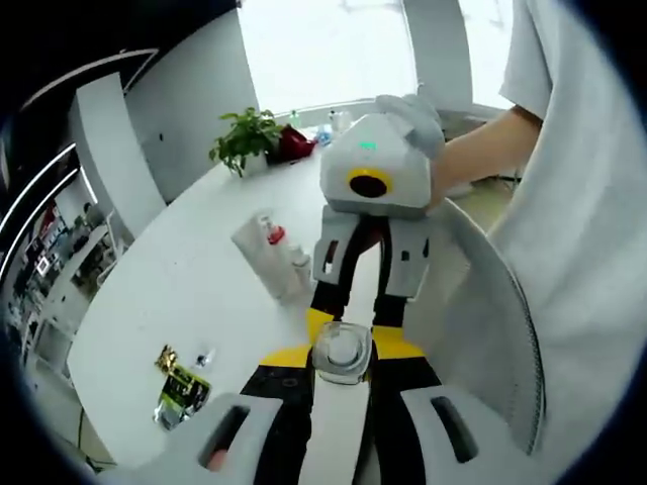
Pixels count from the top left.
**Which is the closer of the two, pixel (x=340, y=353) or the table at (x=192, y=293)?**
pixel (x=340, y=353)

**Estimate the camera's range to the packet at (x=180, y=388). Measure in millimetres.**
266 mm

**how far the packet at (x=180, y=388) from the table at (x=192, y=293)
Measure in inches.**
10.0 in

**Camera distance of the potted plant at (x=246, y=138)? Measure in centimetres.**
84.3 cm

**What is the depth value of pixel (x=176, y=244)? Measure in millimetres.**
664 mm

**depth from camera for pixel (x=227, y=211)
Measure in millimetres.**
757 mm

